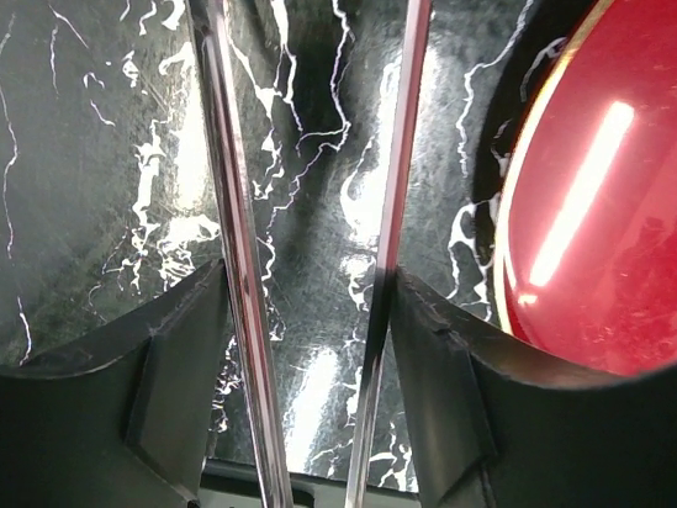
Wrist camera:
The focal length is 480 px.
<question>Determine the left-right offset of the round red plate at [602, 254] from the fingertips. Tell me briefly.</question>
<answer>13.8 centimetres right, approximately.</answer>
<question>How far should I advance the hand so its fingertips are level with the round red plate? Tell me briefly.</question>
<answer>Something like 5.1 centimetres.</answer>
